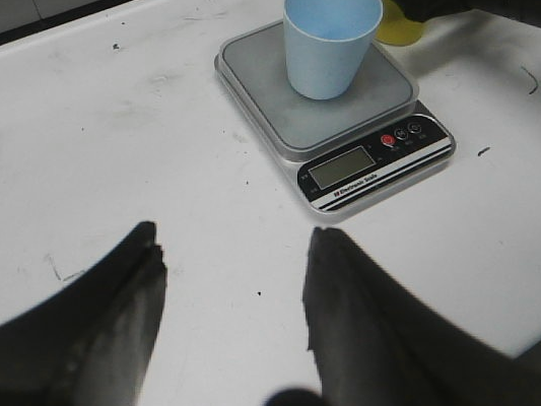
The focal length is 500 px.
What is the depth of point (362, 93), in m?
0.441
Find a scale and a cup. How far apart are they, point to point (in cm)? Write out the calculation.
Scale: at (349, 149), depth ≈ 42.4 cm
Cup: at (331, 10), depth ≈ 41.9 cm
Gap across the image ≈ 11.8 cm
Depth gap = 42.4 - 41.9 = 0.5 cm
Straight-line distance = √(gap across the image² + depth gap²) = √(11.8² + 0.5²) = 11.8 cm
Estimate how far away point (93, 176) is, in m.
0.436
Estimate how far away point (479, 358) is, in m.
0.069
